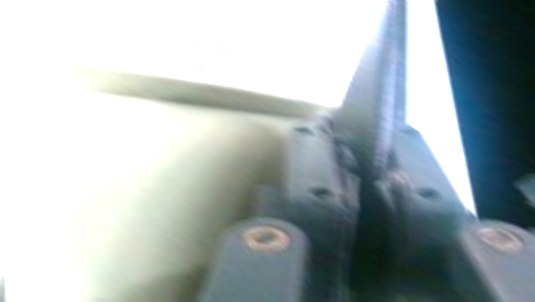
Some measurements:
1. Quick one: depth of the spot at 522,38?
About 112.5 centimetres.
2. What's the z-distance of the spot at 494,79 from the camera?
Close to 115.6 centimetres.
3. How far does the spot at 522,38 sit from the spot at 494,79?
~11.3 centimetres
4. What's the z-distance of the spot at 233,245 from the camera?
Roughly 7.3 centimetres.
